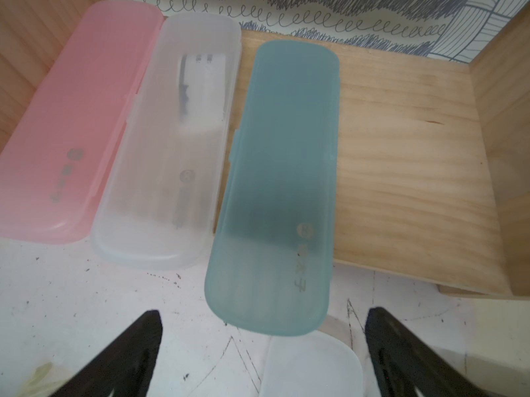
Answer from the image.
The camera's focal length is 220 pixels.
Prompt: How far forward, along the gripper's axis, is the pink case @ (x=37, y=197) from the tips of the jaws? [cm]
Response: 6.4 cm

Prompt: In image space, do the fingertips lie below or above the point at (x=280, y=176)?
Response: below

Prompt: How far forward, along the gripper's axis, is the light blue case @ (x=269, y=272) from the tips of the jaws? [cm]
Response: 3.6 cm

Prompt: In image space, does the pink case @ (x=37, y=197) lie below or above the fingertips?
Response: above

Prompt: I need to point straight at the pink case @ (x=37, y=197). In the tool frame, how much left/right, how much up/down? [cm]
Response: left: 14.5 cm / up: 2.2 cm

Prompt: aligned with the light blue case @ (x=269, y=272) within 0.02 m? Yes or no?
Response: yes

